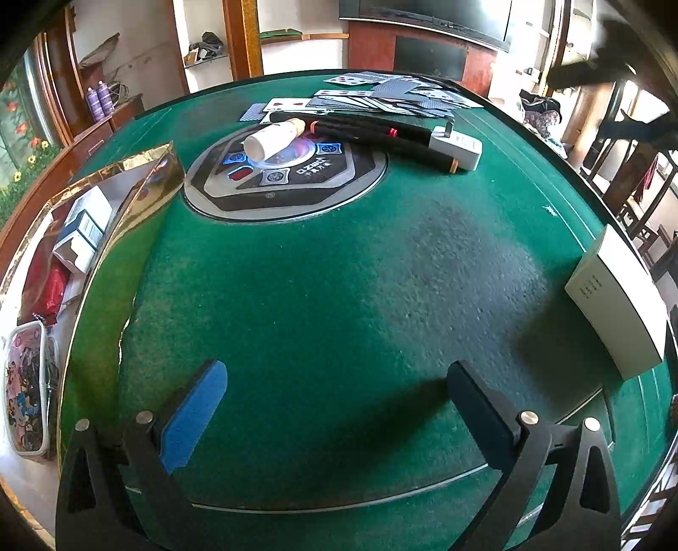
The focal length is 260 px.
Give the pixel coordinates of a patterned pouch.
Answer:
[26,386]

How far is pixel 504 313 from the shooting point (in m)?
0.129

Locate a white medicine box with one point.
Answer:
(615, 301)

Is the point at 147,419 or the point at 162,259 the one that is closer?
the point at 147,419

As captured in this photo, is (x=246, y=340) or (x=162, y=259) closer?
(x=246, y=340)

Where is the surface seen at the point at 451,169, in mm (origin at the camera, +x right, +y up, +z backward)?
(101, 102, -199)

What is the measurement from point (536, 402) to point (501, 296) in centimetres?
6.7

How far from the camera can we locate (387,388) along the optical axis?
11.0cm

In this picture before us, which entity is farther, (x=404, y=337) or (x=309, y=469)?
(x=404, y=337)

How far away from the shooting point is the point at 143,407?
0.097 meters

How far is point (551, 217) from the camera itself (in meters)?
0.182

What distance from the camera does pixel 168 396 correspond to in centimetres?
10.3

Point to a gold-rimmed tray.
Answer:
(123, 170)

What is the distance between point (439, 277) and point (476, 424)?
0.086 meters

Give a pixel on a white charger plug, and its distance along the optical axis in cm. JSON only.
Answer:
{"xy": [456, 146], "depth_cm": 19.1}

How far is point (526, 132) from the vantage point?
299mm

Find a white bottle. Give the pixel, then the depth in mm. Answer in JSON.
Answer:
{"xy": [273, 138], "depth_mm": 195}

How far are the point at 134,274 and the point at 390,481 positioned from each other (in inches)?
7.67

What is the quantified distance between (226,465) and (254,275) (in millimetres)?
102

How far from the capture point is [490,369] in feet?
0.367

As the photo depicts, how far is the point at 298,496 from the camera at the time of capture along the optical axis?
82 millimetres

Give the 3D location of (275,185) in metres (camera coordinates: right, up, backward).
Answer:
(-0.048, 0.078, -0.189)
